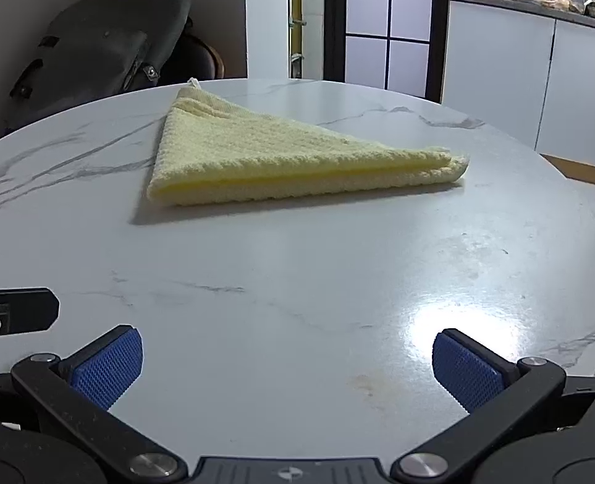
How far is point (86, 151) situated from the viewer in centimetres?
38.1

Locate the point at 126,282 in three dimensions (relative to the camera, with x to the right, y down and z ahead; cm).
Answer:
(-9.0, 2.2, 23.0)

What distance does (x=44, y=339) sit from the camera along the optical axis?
19.1 cm

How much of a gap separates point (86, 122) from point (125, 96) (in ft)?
0.305

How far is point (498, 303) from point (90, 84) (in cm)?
81.1

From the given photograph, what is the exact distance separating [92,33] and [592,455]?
0.978m

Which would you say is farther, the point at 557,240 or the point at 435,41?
the point at 435,41

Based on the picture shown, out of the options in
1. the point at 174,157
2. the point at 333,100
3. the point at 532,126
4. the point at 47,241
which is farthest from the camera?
the point at 532,126

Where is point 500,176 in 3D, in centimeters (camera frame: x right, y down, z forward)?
(16.3, -5.1, 34.1)

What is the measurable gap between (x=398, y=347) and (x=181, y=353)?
94 mm

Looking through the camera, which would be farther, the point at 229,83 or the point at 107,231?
the point at 229,83

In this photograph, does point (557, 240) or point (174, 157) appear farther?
point (174, 157)

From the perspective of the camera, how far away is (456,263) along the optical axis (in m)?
0.246

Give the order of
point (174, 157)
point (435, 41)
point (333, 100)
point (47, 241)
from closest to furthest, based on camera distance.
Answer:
1. point (47, 241)
2. point (174, 157)
3. point (333, 100)
4. point (435, 41)

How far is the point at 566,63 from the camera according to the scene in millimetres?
1642

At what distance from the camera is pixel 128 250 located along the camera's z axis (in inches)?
9.98

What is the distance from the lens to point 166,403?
0.168 meters

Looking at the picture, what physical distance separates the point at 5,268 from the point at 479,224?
0.296 meters

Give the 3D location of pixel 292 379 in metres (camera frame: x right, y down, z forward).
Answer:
(-0.002, 0.056, 0.181)

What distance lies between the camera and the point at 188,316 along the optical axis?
0.210 m

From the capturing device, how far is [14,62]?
83.1 centimetres

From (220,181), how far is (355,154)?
0.305ft

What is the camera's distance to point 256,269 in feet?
0.788
